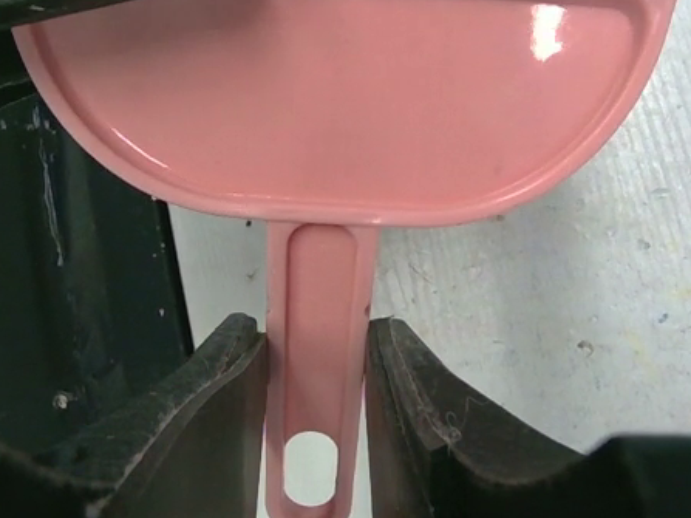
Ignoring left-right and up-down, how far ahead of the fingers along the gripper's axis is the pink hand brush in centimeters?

Around 2.1 centimeters

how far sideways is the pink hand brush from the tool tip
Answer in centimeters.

Right: 1.1 centimeters

